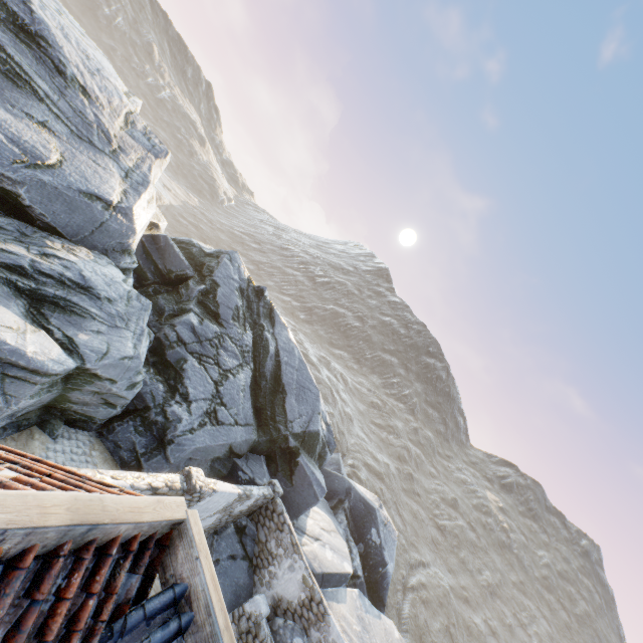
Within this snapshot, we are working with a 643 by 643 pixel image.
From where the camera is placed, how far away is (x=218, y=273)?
56.6 ft

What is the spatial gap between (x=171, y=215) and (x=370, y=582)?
77.2 m

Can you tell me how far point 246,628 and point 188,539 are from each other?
12382 mm

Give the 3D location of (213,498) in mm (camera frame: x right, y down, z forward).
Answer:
(-3294, 5408, 9805)

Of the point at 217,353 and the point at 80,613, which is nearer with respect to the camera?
the point at 80,613

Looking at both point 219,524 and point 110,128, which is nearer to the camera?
point 219,524

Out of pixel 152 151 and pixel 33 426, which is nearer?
pixel 33 426

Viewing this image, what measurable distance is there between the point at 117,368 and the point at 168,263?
8.46 meters

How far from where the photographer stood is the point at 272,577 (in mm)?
12336

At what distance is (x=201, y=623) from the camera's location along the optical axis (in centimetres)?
231

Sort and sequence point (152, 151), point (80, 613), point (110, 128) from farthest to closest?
point (152, 151), point (110, 128), point (80, 613)

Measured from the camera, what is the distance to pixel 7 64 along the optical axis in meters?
10.4

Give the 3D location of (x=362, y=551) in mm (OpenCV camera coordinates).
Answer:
(2498, 14092, 19734)

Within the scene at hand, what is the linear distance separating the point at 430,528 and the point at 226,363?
50.2 metres

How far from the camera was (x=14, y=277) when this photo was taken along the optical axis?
849 cm

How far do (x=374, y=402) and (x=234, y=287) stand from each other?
2227 inches

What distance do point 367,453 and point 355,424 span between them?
6659 mm

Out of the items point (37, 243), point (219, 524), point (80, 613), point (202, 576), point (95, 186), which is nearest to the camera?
point (80, 613)

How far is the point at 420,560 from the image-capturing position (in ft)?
128

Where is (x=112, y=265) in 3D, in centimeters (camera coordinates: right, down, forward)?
(-772, -206, 1185)

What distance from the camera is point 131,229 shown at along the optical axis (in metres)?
12.9

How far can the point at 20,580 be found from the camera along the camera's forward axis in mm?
1642

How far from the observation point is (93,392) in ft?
31.6
